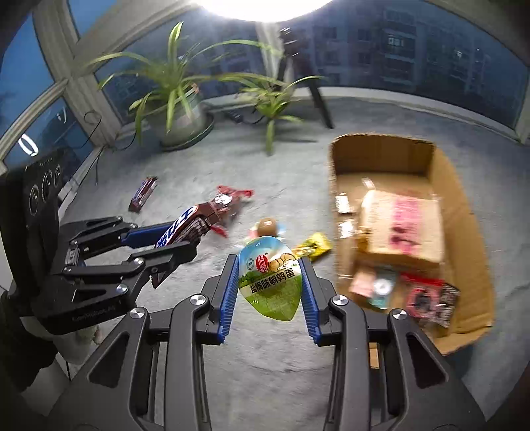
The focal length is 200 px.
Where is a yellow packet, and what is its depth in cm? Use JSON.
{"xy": [313, 246], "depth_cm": 22.7}
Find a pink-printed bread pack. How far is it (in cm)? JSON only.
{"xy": [401, 225], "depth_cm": 17.9}
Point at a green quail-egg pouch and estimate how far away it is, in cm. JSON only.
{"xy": [270, 282], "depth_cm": 11.1}
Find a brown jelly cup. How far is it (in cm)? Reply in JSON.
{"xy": [266, 227], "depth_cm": 24.4}
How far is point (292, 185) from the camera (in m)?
0.295
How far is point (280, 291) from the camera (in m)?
0.109
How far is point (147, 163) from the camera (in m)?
0.427
